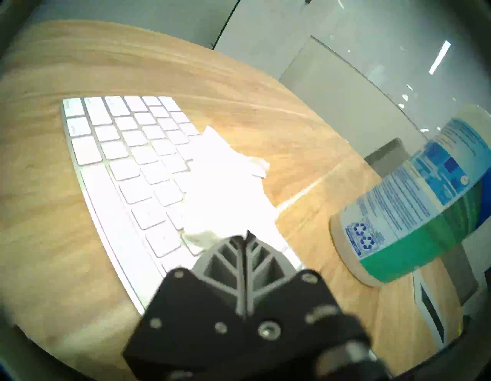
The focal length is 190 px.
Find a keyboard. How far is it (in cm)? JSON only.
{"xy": [127, 165], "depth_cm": 12.3}
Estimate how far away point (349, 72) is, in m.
2.049
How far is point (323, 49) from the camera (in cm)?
215.2
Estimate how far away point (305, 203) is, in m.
0.234
